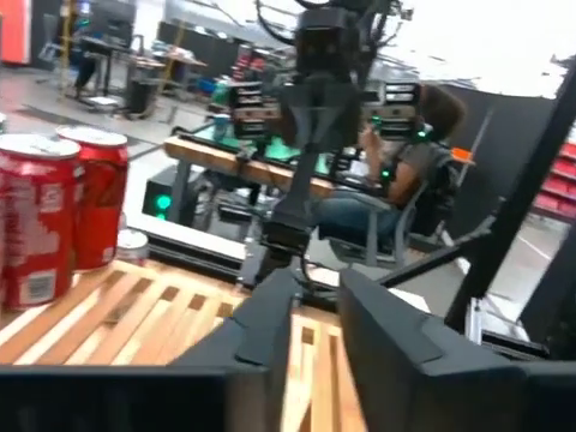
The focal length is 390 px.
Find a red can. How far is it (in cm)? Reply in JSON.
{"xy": [103, 156], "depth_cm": 32.0}
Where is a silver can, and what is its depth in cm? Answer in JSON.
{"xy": [132, 239], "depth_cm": 54.9}
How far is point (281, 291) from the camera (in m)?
0.09
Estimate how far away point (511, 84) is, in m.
4.16
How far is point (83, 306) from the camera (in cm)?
31.9
